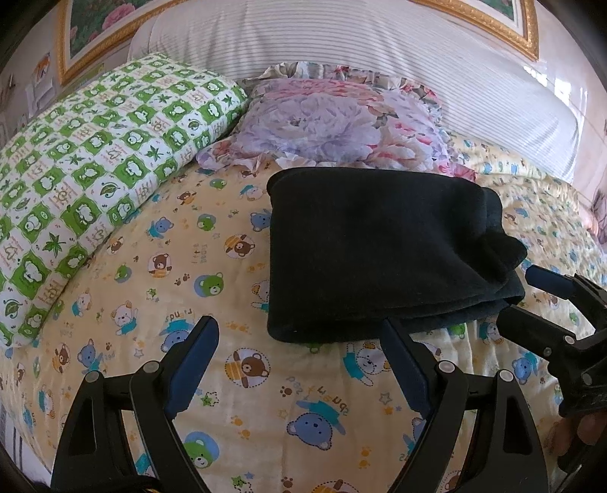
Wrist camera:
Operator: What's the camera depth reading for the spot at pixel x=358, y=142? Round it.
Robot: approx. 30cm
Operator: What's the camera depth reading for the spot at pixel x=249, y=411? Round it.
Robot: approx. 12cm
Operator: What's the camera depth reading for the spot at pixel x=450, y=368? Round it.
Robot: approx. 7cm
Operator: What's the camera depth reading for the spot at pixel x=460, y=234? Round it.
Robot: approx. 16cm
